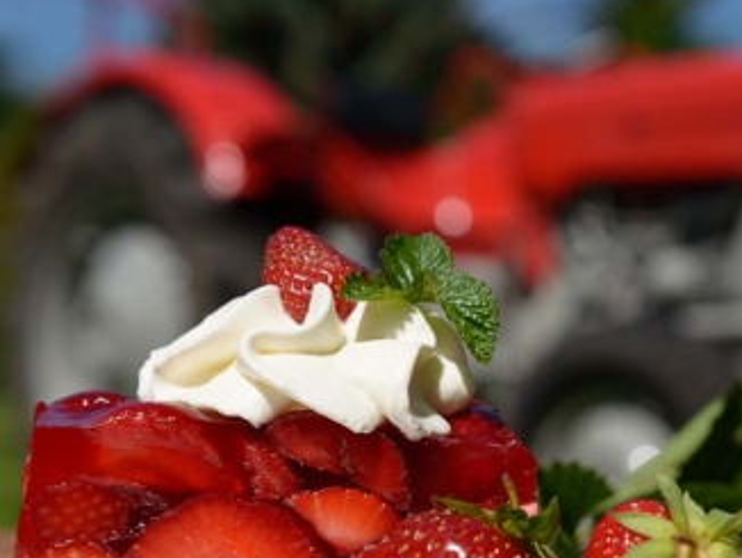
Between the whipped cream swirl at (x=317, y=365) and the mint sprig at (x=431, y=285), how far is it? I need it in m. 0.025 m
